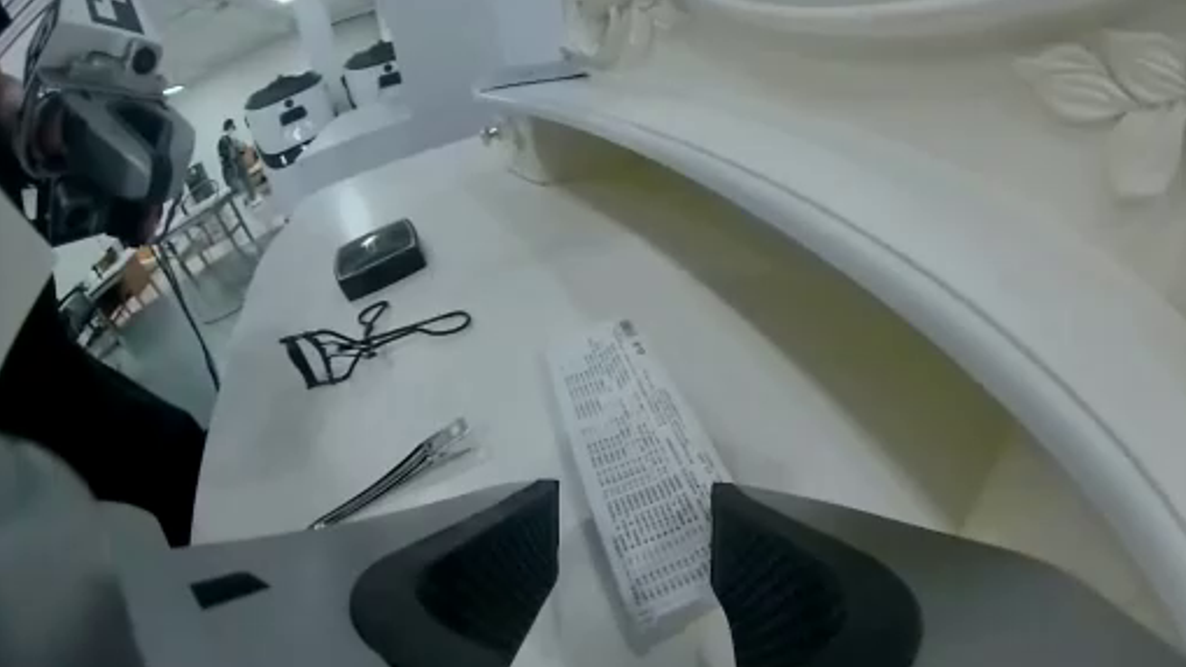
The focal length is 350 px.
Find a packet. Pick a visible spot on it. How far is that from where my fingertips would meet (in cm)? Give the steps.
Where the fingertips would meet: at (622, 475), depth ≈ 10.7 cm
Packet: at (630, 437), depth ≈ 12.9 cm
Ahead = object depth - fingertip depth = 12.9 - 10.7 = 2.2 cm
Right of the fingertips ≈ 0.2 cm
Down from the fingertips ≈ -0.5 cm
Straight-line distance = √(ahead² + right² + down²) = √(2.2² + 0.2² + (-0.5)²) = 2.3 cm
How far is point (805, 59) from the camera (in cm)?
16.7
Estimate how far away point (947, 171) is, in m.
0.129
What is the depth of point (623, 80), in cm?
30.6
